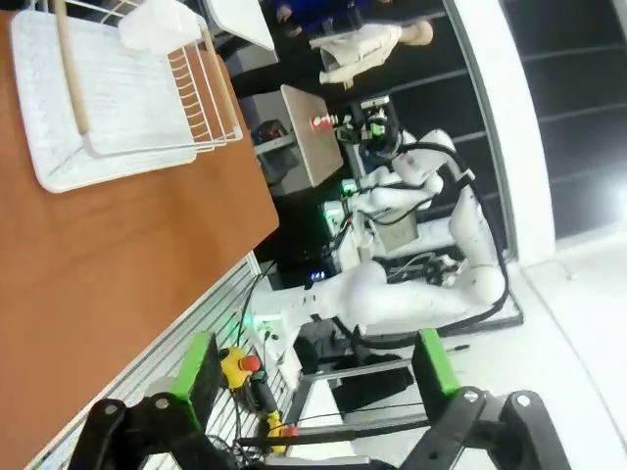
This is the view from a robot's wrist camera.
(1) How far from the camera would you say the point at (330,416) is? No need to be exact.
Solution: 1.2 m
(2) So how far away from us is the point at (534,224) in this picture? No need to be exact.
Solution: 3.4 m
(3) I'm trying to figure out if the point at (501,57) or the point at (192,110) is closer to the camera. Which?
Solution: the point at (192,110)
